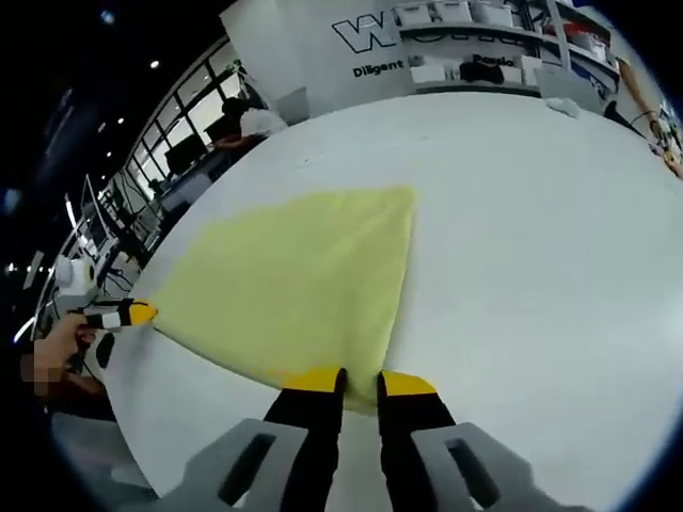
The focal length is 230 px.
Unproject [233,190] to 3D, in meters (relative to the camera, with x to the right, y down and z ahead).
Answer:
(-0.296, -0.188, 0.467)

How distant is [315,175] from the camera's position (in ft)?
1.10

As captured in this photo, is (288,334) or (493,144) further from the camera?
(493,144)

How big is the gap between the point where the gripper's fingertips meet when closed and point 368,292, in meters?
0.04

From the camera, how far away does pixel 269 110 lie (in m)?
1.76

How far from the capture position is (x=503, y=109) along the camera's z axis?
0.38 m

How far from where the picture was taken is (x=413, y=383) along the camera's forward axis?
9.0 centimetres

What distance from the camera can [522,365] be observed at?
0.303 ft

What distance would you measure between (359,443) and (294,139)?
756mm

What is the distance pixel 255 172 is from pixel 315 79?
2.26 meters

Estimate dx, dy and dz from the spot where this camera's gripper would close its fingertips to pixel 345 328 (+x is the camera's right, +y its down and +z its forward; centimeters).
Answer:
(-1.7, -1.8, 0.8)

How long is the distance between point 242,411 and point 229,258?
18.2cm

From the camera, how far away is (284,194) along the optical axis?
1.059 ft

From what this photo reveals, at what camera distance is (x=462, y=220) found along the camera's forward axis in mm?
177

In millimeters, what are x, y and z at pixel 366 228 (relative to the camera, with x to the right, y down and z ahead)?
(10, -33, 190)

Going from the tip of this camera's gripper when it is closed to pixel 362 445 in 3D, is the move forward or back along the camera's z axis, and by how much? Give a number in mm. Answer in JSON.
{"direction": "back", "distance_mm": 33}

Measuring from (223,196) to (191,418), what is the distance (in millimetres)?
493

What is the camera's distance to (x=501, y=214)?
0.548 ft

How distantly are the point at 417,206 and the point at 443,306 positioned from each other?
111 millimetres

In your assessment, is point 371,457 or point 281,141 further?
point 281,141

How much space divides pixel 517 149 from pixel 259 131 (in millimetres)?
2008

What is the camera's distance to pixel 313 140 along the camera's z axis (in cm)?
51.8

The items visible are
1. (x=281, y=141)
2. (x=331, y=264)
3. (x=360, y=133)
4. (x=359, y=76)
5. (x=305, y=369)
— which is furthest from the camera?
(x=359, y=76)

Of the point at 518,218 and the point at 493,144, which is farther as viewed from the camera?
the point at 493,144

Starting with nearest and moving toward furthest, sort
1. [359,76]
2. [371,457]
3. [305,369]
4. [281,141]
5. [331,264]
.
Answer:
[371,457] < [305,369] < [331,264] < [281,141] < [359,76]

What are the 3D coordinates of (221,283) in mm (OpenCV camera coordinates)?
(-147, 17, 217)

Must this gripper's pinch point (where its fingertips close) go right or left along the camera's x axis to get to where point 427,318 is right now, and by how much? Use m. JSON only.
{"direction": "right", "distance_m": 0.034}
